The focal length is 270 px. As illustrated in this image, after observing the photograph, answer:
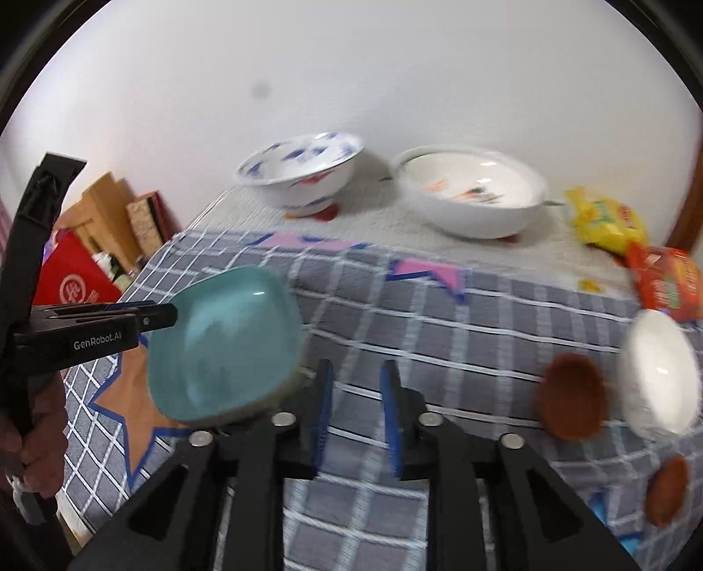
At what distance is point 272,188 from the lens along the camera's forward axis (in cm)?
29.0

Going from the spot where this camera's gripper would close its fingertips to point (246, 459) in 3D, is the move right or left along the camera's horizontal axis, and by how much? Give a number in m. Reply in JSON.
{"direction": "left", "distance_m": 0.028}

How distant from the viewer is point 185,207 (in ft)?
1.884

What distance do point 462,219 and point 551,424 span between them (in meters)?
0.205

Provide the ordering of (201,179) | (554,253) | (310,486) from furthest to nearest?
(201,179) > (554,253) > (310,486)

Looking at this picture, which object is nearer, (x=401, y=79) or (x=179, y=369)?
(x=179, y=369)

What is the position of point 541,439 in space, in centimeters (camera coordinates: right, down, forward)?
(13.8, 10.5, 14.7)

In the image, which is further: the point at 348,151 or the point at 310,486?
the point at 348,151

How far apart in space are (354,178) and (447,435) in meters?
0.441

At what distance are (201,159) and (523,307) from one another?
639mm

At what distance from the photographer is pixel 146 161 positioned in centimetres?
48.1

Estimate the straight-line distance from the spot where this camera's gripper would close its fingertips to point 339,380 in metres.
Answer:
0.081

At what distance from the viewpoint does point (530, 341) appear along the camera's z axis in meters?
0.202

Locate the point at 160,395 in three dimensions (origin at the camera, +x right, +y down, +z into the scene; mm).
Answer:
(-158, 78, 165)

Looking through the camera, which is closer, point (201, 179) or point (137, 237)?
point (201, 179)

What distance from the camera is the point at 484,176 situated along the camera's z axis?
1.121 feet

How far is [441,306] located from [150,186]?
784 mm

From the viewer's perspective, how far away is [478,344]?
0.210 m

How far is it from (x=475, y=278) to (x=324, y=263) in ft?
0.497

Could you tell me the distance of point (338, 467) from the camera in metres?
0.152

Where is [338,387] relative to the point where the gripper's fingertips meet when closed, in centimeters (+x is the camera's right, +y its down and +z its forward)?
(-1.5, 3.2, 7.2)

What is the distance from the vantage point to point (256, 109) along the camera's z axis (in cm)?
37.1

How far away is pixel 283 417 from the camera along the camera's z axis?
0.241 ft

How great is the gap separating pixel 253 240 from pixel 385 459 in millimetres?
292

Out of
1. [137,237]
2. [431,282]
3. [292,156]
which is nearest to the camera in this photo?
[431,282]

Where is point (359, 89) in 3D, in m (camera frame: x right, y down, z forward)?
(0.004, -0.320, 0.323)

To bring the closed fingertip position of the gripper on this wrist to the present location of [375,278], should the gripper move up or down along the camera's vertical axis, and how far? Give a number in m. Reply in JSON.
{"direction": "up", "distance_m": 0.057}
